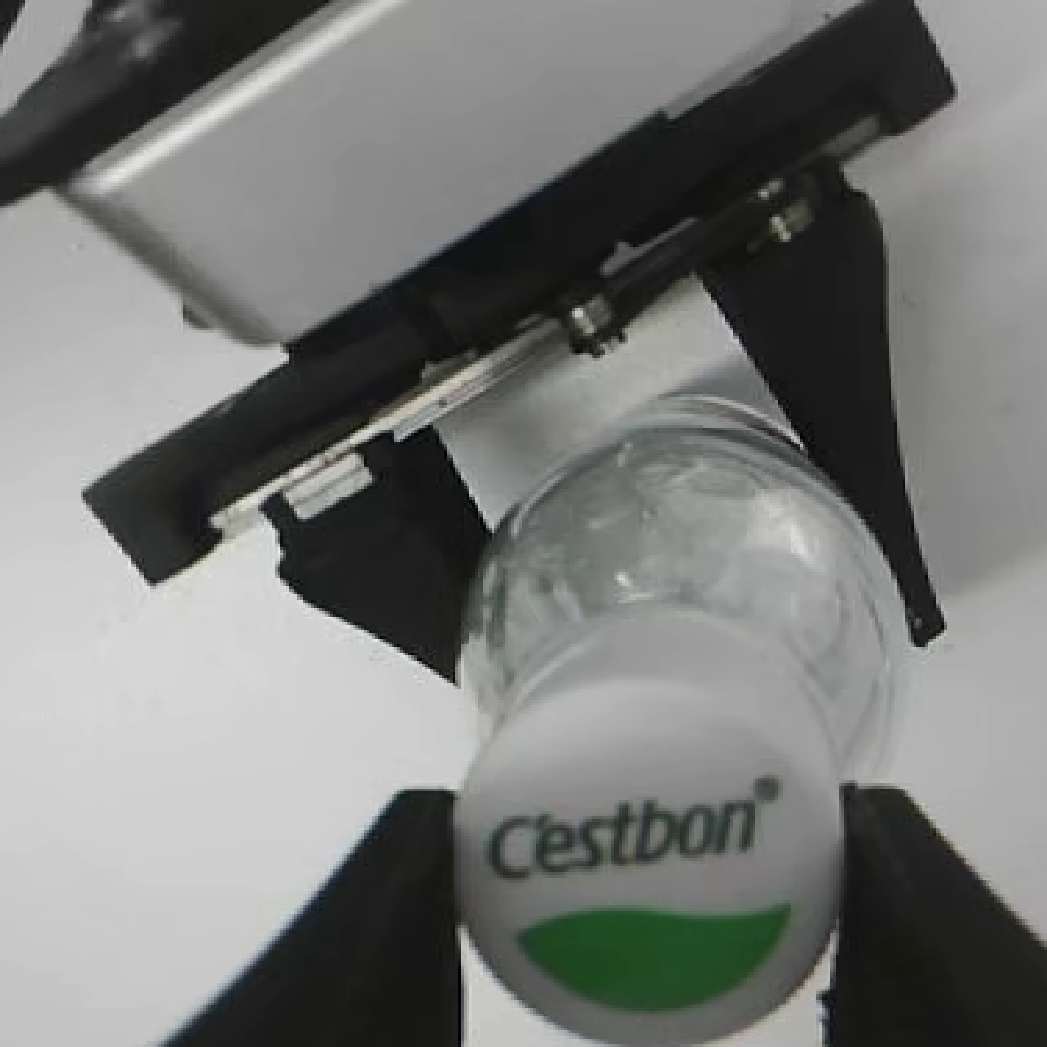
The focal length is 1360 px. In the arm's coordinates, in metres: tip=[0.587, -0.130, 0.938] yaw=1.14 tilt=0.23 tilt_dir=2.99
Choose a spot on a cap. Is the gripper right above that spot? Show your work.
Cap: at (645, 876)
Where the gripper would land: (651, 901)
Offset right in the image ≈ 0.001 m
Offset up in the image ≈ 0.010 m
Image right, in the arm's axes = (cos(yaw), sin(yaw)) = (cos(1.14), sin(1.14)) = (0.418, 0.909)
Image up, in the arm's axes = (-sin(yaw), cos(yaw)) = (-0.909, 0.418)
Move = offset right × image right + offset up × image up = 0.001 × (0.418, 0.909) + 0.010 × (-0.909, 0.418) = (-0.009, 0.005) m
Target = tip + move = (0.587, -0.130) + (-0.009, 0.005) = (0.578, -0.125) m
Distance to move = √((-0.009)² + 0.005²) = 0.010 m
Lined up (within 0.02 m)? 0.010 < 0.02, so yes
